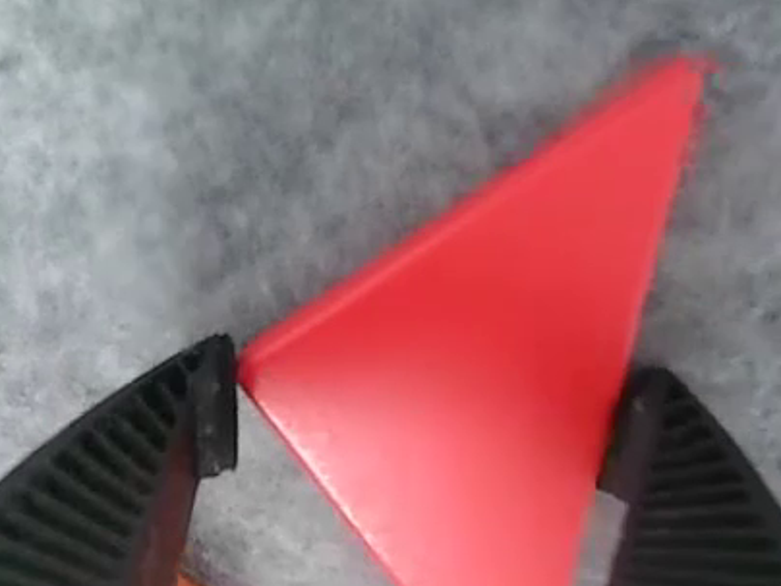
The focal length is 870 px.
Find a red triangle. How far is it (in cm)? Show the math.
Location: (443, 391)
Edge pixels: (313, 301), (619, 383)
Span in the image = sqrt((619 - 313)**2 + (383 - 301)**2) = 317 px
Actual span ~ 4.0 cm
Depth = focal length * actual span / span in the image = 870 * 4.0 / 317 = 11.0 cm
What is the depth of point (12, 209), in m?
0.122
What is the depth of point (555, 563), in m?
0.116
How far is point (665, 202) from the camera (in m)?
0.107
